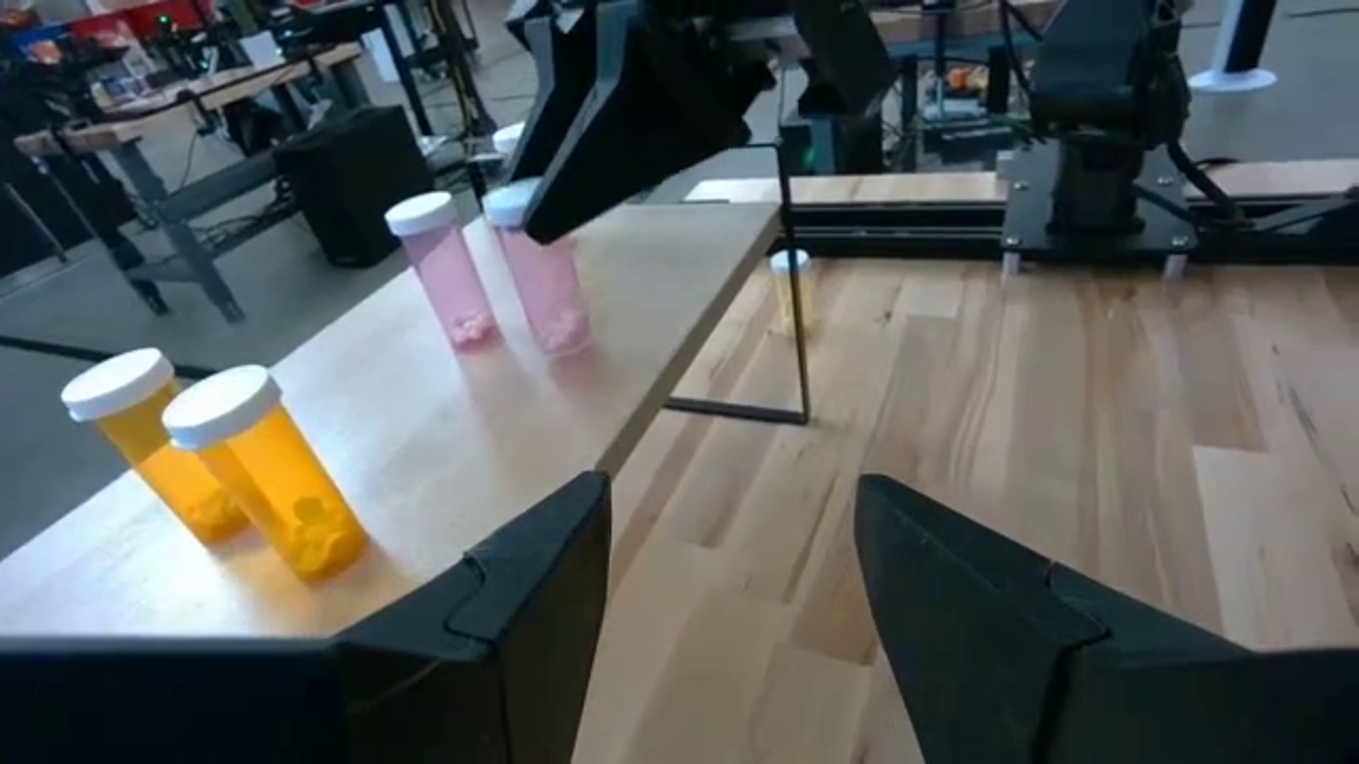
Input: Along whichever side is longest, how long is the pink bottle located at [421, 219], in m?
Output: I'd put the pink bottle located at [421, 219] at 0.066 m.
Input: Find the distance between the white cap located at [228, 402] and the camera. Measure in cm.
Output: 17.0 cm, roughly.
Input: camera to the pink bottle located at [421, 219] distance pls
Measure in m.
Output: 0.264 m, roughly.
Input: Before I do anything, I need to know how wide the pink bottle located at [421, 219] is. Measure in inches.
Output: About 0.9 in.
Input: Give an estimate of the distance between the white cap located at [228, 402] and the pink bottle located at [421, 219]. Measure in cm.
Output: Close to 11.7 cm.
